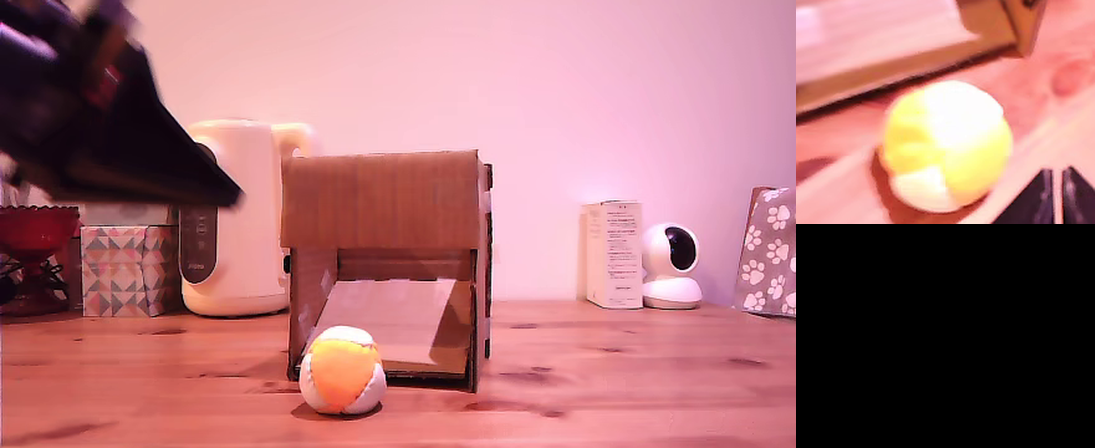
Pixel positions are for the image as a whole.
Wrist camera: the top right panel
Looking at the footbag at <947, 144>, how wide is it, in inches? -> 2
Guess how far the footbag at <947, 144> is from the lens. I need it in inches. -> 10
